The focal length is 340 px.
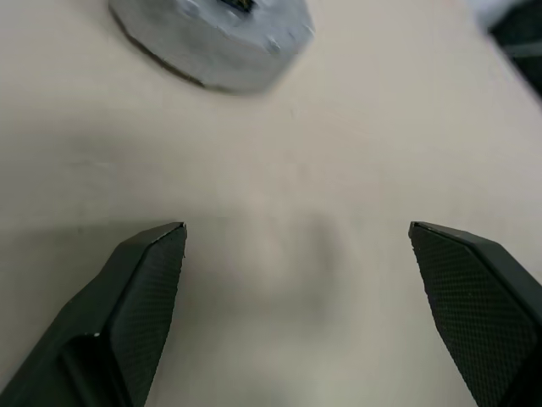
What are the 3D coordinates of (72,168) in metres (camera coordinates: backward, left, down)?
(-0.098, 0.059, -0.011)

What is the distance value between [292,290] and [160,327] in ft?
0.18

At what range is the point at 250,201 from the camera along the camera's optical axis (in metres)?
0.13

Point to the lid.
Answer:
(215,38)

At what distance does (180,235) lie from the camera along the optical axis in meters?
0.09

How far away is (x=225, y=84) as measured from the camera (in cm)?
13.3

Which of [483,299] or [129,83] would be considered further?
[129,83]

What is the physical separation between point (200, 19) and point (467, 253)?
10.3 centimetres

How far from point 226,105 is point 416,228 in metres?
0.09

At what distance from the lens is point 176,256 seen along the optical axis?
0.289ft

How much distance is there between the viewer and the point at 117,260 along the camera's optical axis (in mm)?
69

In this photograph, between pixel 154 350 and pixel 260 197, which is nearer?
pixel 154 350

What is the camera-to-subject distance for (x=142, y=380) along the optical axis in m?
0.07

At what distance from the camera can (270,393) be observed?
9.2 cm

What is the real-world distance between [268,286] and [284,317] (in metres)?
0.01

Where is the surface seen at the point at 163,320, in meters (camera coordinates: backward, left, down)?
(-0.077, 0.025, 0.027)

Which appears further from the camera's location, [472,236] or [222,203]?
[222,203]

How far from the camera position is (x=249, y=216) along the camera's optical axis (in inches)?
4.93
